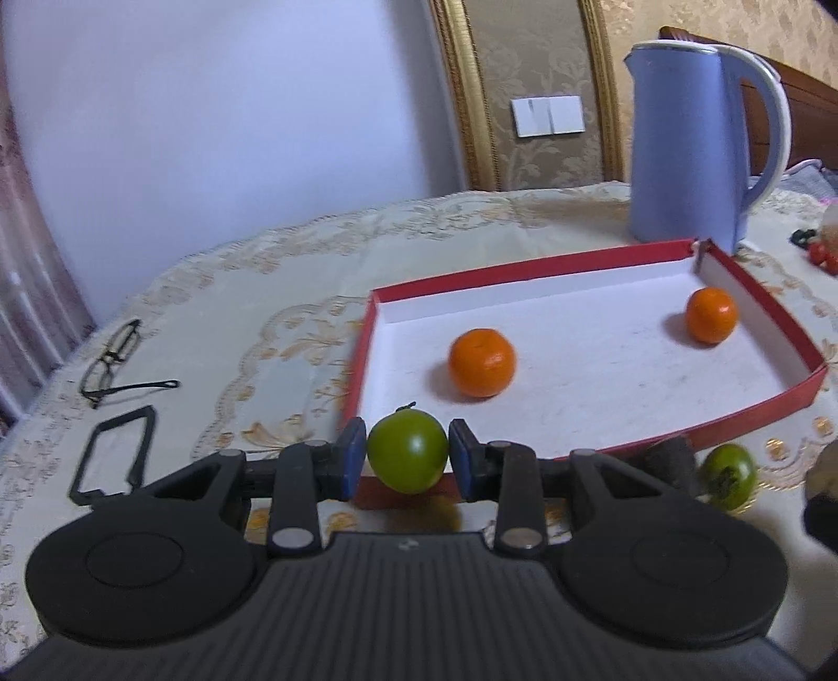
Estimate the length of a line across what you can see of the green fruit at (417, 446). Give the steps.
True size ≈ 3.0 cm
Edge pixels: (374, 473), (444, 430)
Size in pixels = sqrt((444 - 374)^2 + (473 - 430)^2) = 82 px
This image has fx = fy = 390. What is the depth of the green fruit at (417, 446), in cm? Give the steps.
Depth = focal length * true size / size in pixels = 390 * 3.0 / 82 = 14.3 cm
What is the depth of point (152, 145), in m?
0.763
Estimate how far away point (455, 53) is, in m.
0.656
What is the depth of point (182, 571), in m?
0.047
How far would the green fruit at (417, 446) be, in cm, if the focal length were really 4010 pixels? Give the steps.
Depth = focal length * true size / size in pixels = 4010 * 3.0 / 82 = 146.7 cm
